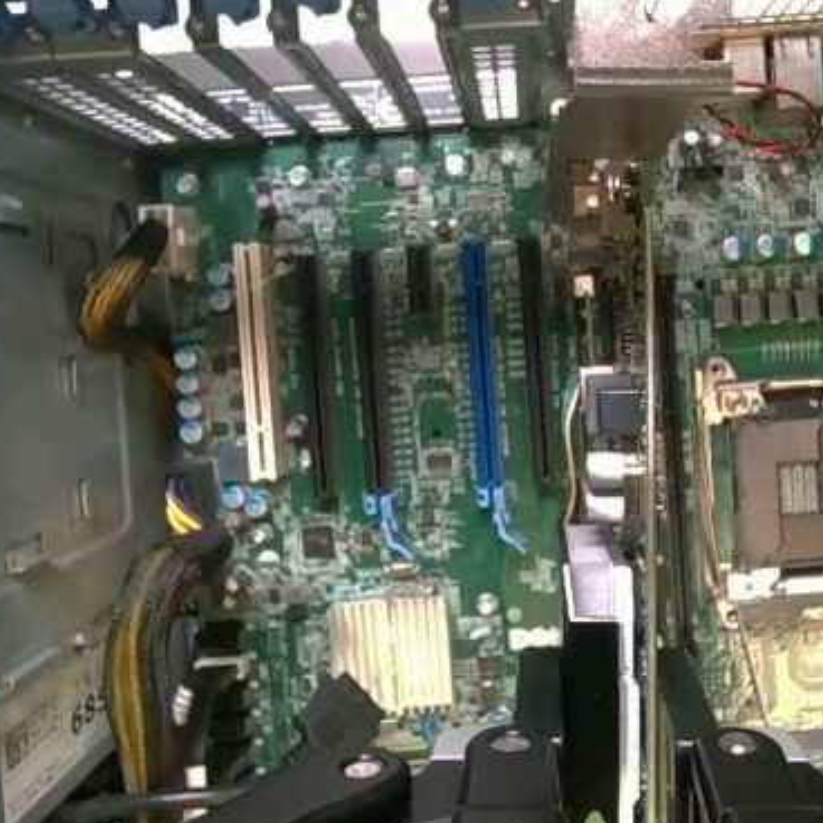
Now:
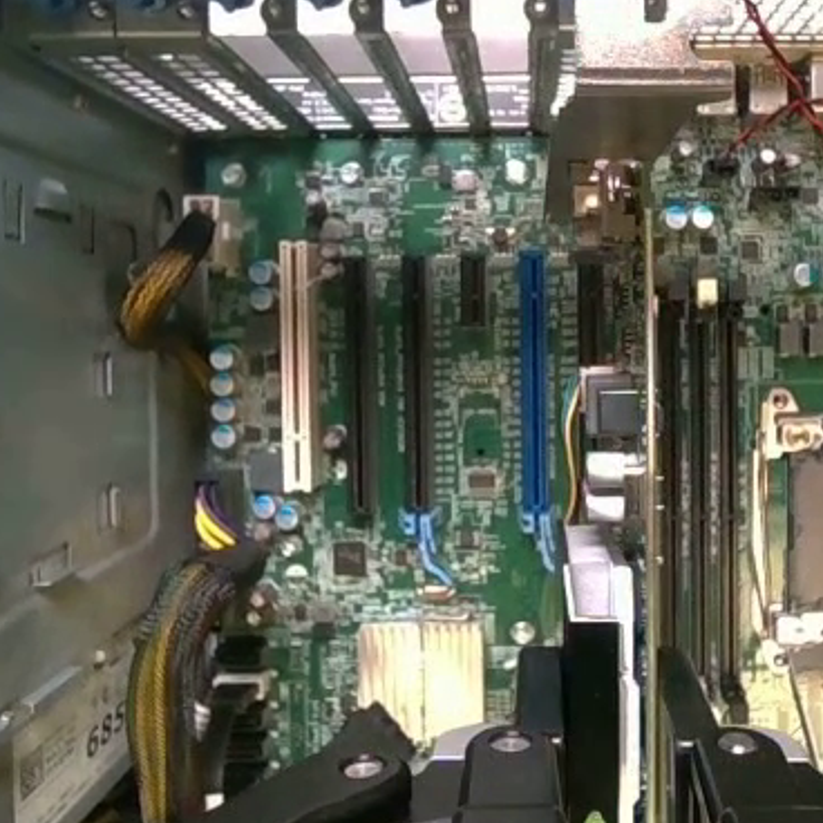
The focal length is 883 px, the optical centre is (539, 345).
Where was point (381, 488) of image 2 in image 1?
[344, 473]
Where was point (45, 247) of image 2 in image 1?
[3, 258]
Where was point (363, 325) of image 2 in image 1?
[317, 319]
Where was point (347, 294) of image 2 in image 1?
[301, 290]
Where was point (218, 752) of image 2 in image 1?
[199, 728]
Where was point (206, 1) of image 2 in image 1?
[135, 21]
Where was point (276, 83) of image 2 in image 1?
[217, 96]
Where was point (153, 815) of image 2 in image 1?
[135, 782]
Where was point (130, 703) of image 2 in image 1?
[107, 679]
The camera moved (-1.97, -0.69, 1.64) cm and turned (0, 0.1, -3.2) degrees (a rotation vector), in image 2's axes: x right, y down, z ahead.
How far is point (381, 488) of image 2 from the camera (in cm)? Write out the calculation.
In image 1: (344, 473)
Lens distortion: small
Without the rotation = (344, 473) rotated by (0, -0.1, 3.2) degrees = (336, 462)
Parallax in x = 336 - 381 = -45 px
Pixels from centre = 336 - 539 = -203 px
Depth = (focal length * move right - pixels from centre * move ahead) / parallax = (883 * (-1.97) - (-203) * 1.64) / (-45) = (-1739.51 - (-332.92)) / (-45) = -1406.59 / (-45) = 31.3 cm
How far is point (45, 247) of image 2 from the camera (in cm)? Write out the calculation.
In image 1: (3, 258)
Lens distortion: small
Without the rotation = (3, 258) rotated by (0, -0.1, 3.2) degrees = (7, 228)
Parallax in x = 7 - 45 = -38 px
Pixels from centre = 7 - 539 = -532 px
Depth = (focal length * move right - pixels from centre * move ahead) / parallax = (883 * (-1.97) - (-532) * 1.64) / (-38) = (-1739.51 - (-872.48)) / (-38) = -867.03 / (-38) = 22.8 cm
